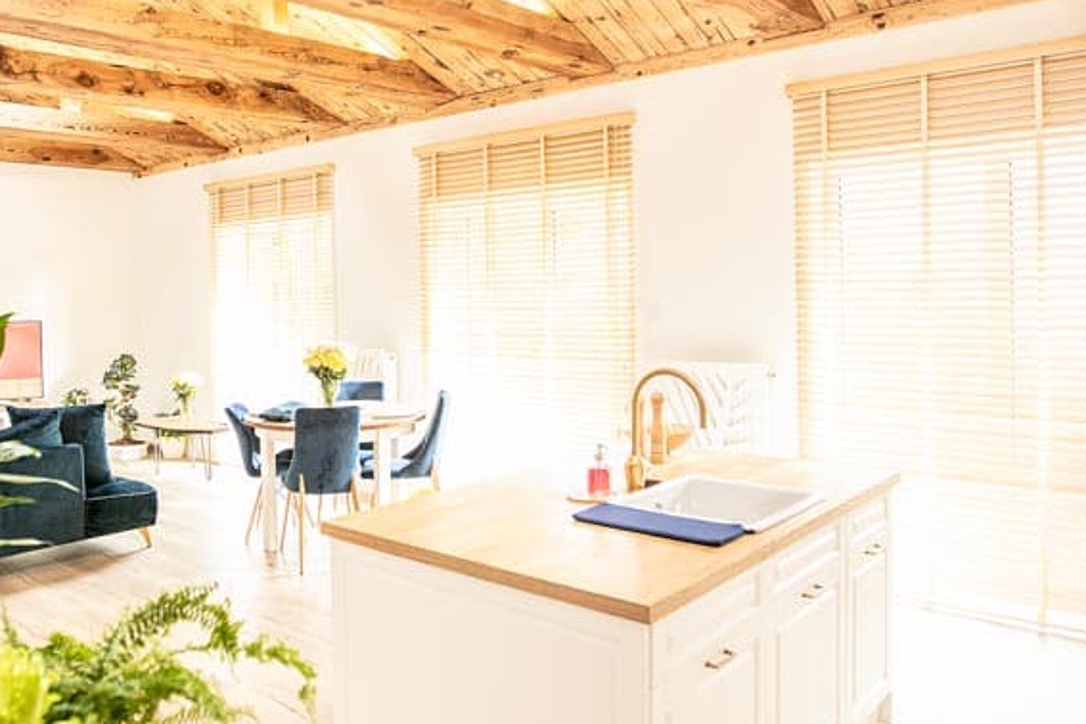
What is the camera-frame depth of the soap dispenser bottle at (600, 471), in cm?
260.5
